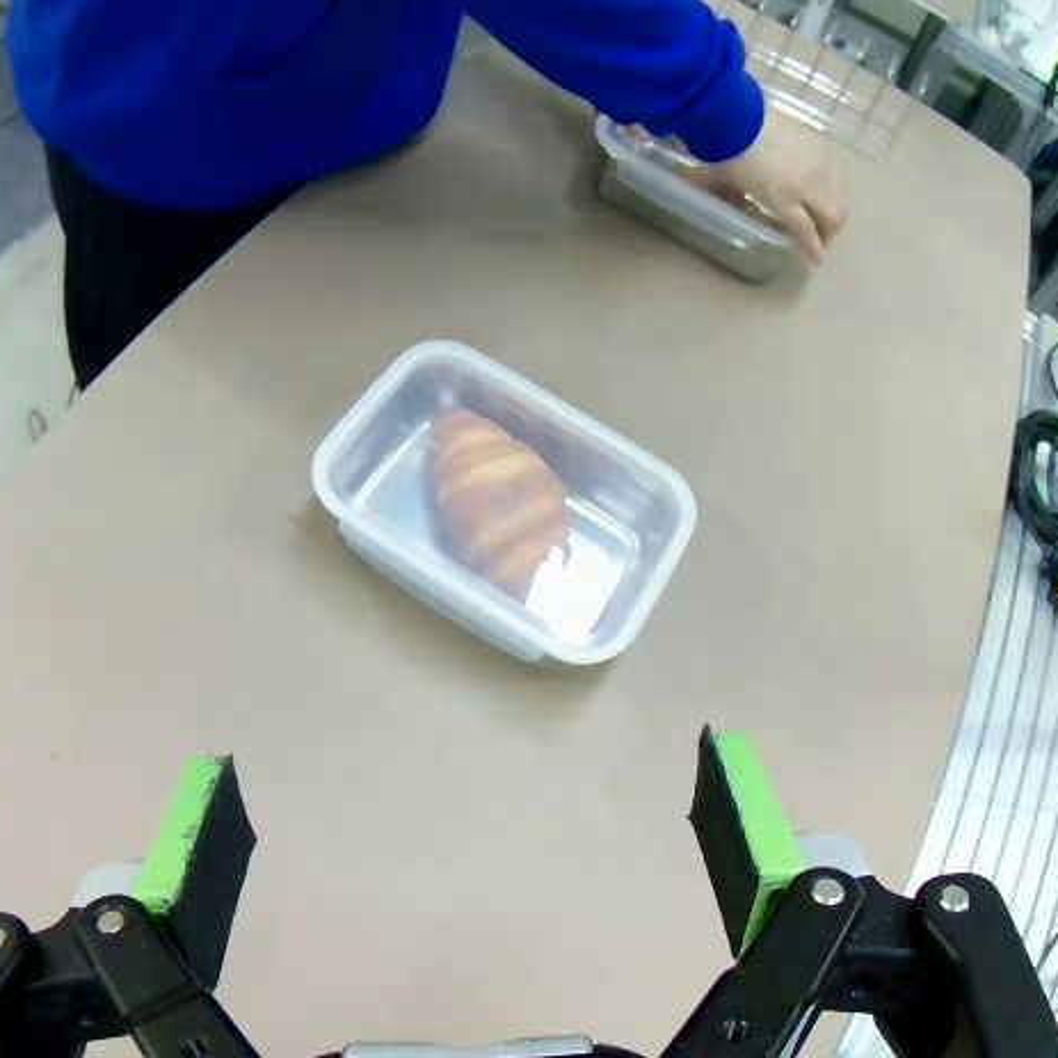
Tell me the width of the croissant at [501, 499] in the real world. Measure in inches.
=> 3.7 inches
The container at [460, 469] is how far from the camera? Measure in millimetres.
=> 463 millimetres
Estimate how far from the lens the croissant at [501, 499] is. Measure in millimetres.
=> 452 millimetres
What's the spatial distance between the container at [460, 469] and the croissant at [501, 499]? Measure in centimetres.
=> 3.0 centimetres
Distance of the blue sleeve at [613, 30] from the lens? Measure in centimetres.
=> 43.1 centimetres
